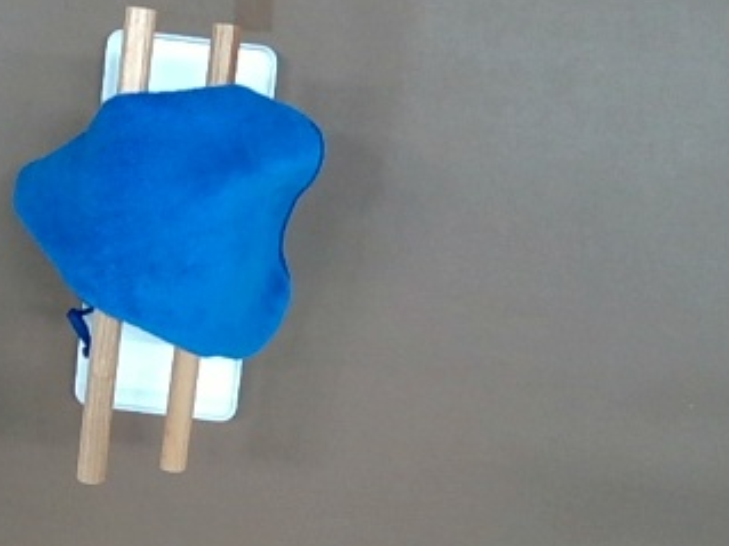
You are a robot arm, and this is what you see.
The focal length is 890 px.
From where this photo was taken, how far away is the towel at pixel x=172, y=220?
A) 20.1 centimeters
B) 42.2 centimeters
B)
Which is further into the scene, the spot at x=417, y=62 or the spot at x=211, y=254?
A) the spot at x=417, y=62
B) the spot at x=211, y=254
A)
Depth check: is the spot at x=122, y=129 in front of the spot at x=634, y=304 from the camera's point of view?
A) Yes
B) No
A)
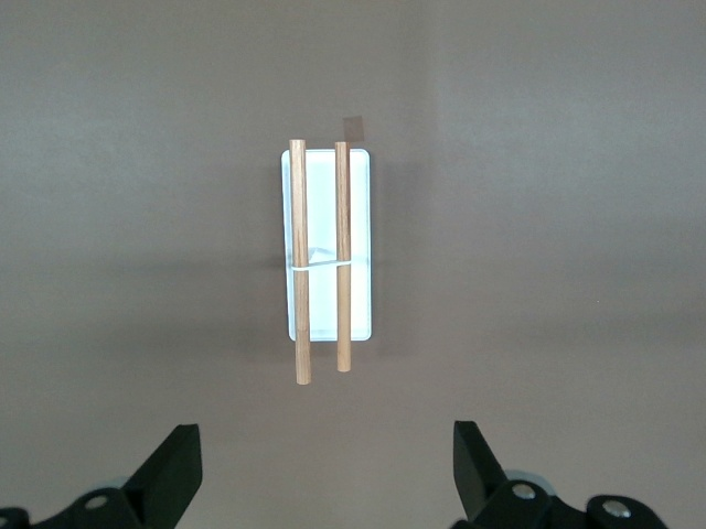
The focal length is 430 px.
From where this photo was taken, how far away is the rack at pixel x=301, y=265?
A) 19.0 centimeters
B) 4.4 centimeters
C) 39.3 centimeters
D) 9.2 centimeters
C)
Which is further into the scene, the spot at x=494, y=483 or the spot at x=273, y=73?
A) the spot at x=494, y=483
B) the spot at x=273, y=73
B)
